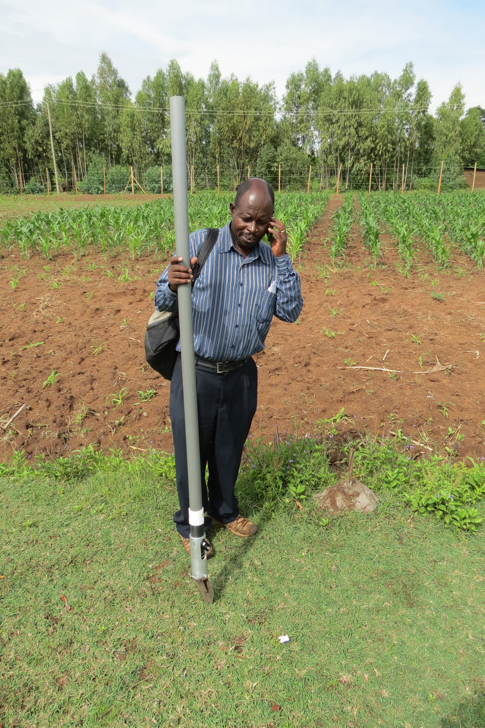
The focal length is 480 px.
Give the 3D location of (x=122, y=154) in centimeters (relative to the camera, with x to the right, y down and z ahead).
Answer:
(-1159, -2027, 4575)

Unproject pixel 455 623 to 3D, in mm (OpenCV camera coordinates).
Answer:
(1024, 1249, 2319)

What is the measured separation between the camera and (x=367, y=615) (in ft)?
7.76

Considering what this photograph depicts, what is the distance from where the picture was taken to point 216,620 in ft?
7.72

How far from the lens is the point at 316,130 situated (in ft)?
145

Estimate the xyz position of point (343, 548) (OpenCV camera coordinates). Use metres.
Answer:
(0.58, 1.07, 2.79)

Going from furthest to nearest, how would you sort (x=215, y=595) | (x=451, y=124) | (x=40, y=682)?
1. (x=451, y=124)
2. (x=215, y=595)
3. (x=40, y=682)

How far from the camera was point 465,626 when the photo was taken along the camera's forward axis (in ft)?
7.56

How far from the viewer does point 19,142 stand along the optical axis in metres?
37.9

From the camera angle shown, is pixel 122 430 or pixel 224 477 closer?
pixel 224 477

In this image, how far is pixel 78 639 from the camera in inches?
87.7

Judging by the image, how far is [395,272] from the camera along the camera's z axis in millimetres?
8484

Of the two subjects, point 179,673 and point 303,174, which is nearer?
point 179,673

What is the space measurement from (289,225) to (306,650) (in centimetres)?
1047

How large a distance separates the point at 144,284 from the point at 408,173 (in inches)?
1523

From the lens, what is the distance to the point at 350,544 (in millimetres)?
2826

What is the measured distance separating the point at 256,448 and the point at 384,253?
7743 mm

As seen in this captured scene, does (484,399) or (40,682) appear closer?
(40,682)

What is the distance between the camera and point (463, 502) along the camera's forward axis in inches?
122

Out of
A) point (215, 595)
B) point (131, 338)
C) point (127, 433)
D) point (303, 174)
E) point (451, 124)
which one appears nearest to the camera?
point (215, 595)

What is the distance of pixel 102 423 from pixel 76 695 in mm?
2438

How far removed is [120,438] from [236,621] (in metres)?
2.02

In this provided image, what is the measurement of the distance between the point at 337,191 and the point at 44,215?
24462 mm
